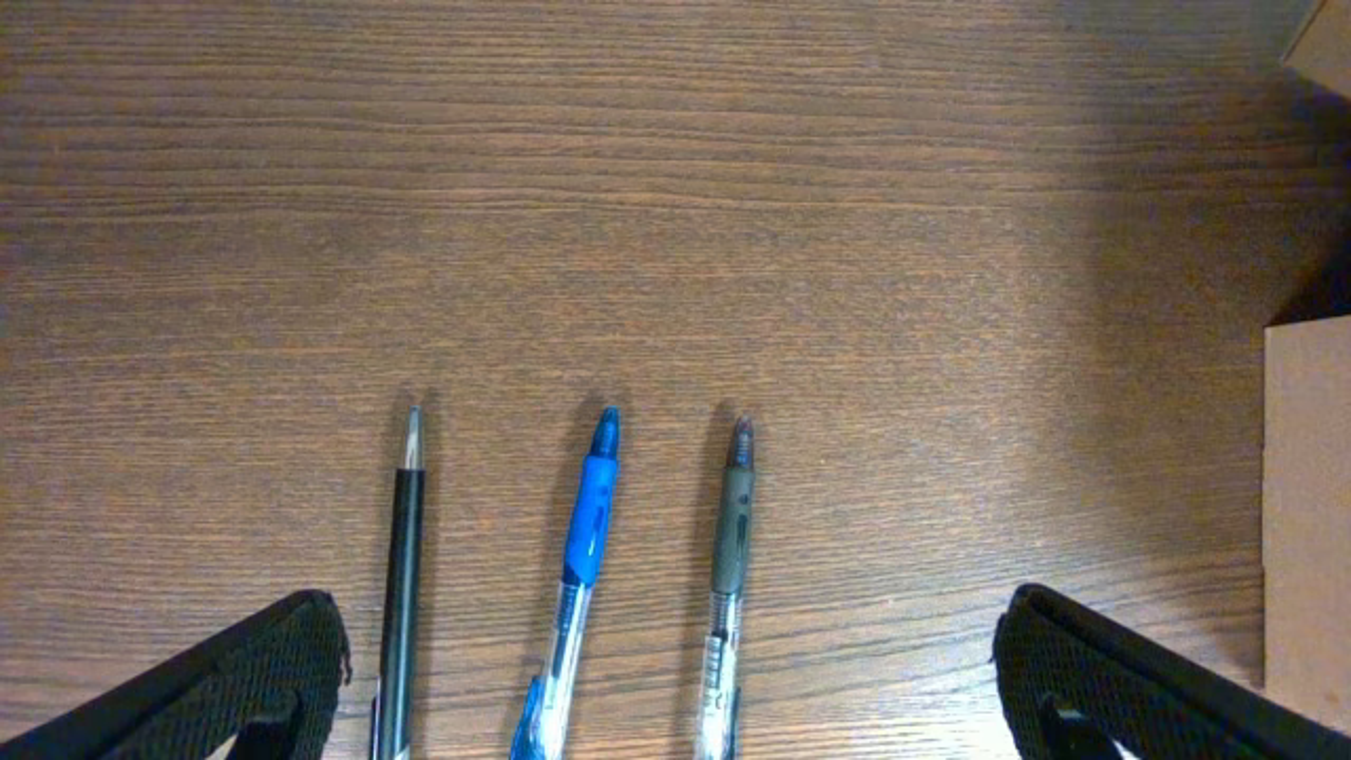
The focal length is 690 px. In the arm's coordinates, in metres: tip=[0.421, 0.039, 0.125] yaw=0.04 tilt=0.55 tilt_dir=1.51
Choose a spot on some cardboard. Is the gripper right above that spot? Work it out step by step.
Cardboard: at (1305, 457)
Where the gripper would land: (647, 518)
Error right in the image: about 0.226 m
Error up in the image: about 0.023 m
Image right, in the arm's axes = (cos(yaw), sin(yaw)) = (cos(0.04), sin(0.04)) = (0.999, 0.040)
Image up, in the arm's axes = (-sin(yaw), cos(yaw)) = (-0.040, 0.999)
Move = error right * image right + error up * image up = 0.226 * (0.999, 0.040) + 0.023 * (-0.040, 0.999) = (0.225, 0.032) m
New position = tip + move = (0.421, 0.039) + (0.225, 0.032) = (0.646, 0.071) m
Distance to move = sqrt(0.225^2 + 0.032^2) = 0.227 m
Lined up (within 0.02 m)? 0.227 >= 0.02, so no
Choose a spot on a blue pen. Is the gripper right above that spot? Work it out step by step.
Blue pen: at (541, 729)
Where the gripper would land: (647, 518)
Error right in the image: about -0.033 m
Error up in the image: about -0.066 m
Image right, in the arm's axes = (cos(yaw), sin(yaw)) = (cos(0.04), sin(0.04)) = (0.999, 0.040)
Image up, in the arm's axes = (-sin(yaw), cos(yaw)) = (-0.040, 0.999)
Move = error right * image right + error up * image up = -0.033 * (0.999, 0.040) + (-0.066) * (-0.040, 0.999) = (-0.030, -0.067) m
New position = tip + move = (0.421, 0.039) + (-0.030, -0.067) = (0.391, -0.028) m
Distance to move = sqrt((-0.030)^2 + (-0.067)^2) = 0.073 m
Lined up (within 0.02 m)? 0.073 >= 0.02, so no
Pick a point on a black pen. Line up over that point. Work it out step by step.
Black pen: at (391, 708)
Where the gripper would land: (647, 518)
Error right in the image: about -0.079 m
Error up in the image: about -0.059 m
Image right, in the arm's axes = (cos(yaw), sin(yaw)) = (cos(0.04), sin(0.04)) = (0.999, 0.040)
Image up, in the arm's axes = (-sin(yaw), cos(yaw)) = (-0.040, 0.999)
Move = error right * image right + error up * image up = -0.079 * (0.999, 0.040) + (-0.059) * (-0.040, 0.999) = (-0.077, -0.062) m
New position = tip + move = (0.421, 0.039) + (-0.077, -0.062) = (0.344, -0.023) m
Distance to move = sqrt((-0.077)^2 + (-0.062)^2) = 0.099 m
Lined up already (within 0.02 m)? 0.099 >= 0.02, so no
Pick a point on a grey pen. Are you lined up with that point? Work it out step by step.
Grey pen: at (720, 704)
Where the gripper would land: (647, 518)
Error right in the image: about 0.025 m
Error up in the image: about -0.059 m
Image right, in the arm's axes = (cos(yaw), sin(yaw)) = (cos(0.04), sin(0.04)) = (0.999, 0.040)
Image up, in the arm's axes = (-sin(yaw), cos(yaw)) = (-0.040, 0.999)
Move = error right * image right + error up * image up = 0.025 * (0.999, 0.040) + (-0.059) * (-0.040, 0.999) = (0.027, -0.058) m
New position = tip + move = (0.421, 0.039) + (0.027, -0.058) = (0.448, -0.019) m
Distance to move = sqrt(0.027^2 + (-0.058)^2) = 0.064 m
Lined up (within 0.02 m)? 0.064 >= 0.02, so no
